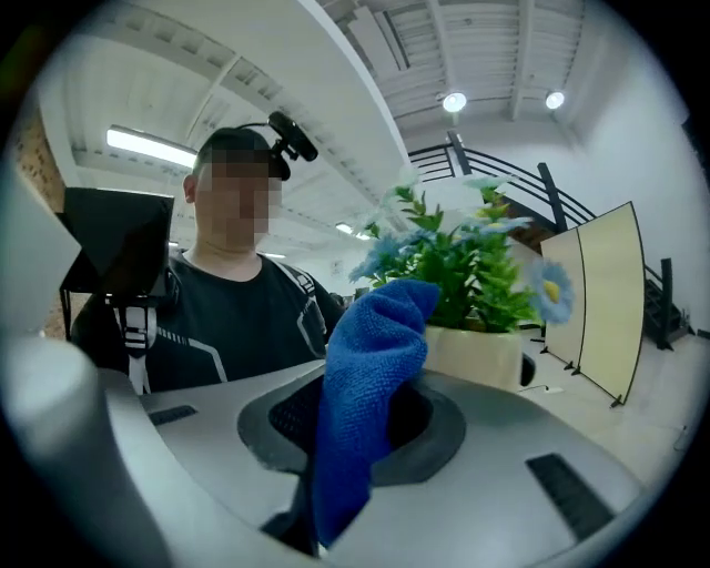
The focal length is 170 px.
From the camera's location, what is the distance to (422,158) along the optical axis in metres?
3.03

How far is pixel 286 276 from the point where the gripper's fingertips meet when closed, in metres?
0.28

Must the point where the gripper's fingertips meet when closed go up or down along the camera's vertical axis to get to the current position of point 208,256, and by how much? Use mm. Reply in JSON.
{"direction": "up", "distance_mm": 93}

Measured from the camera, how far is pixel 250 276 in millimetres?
279

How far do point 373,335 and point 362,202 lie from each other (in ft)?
11.36

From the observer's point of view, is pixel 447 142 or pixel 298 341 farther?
pixel 447 142

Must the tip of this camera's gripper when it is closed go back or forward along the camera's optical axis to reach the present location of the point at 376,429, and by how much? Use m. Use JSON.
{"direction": "back", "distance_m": 0.047}

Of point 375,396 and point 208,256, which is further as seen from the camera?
point 208,256

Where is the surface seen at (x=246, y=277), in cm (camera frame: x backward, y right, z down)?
(-27.3, -19.5, -0.2)

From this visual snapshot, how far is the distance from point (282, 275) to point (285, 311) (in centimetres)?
8.2

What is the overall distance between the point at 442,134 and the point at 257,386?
492.5 centimetres

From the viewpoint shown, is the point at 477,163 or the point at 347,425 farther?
the point at 477,163

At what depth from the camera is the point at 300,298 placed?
34.3 centimetres

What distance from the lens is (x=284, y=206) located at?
3186 millimetres

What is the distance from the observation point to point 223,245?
246mm

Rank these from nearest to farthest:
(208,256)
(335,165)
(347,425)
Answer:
(347,425) < (208,256) < (335,165)

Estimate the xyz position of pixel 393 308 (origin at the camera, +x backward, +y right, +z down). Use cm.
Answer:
(-8.8, 2.1, 1.6)

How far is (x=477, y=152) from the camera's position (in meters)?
2.50

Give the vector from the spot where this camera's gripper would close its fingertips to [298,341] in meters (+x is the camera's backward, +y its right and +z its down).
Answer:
(-0.191, -0.098, 0.065)

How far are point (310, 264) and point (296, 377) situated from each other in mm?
5896

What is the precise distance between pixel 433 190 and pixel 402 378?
355.1 centimetres

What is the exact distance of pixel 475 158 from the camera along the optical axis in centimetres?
257.0

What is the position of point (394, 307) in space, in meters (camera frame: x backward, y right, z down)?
(-0.089, 0.022, 0.016)

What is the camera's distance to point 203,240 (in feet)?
0.77

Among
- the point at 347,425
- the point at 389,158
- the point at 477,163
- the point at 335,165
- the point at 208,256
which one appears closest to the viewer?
the point at 347,425

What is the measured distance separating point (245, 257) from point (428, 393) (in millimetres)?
337

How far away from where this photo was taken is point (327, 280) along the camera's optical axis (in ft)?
18.08
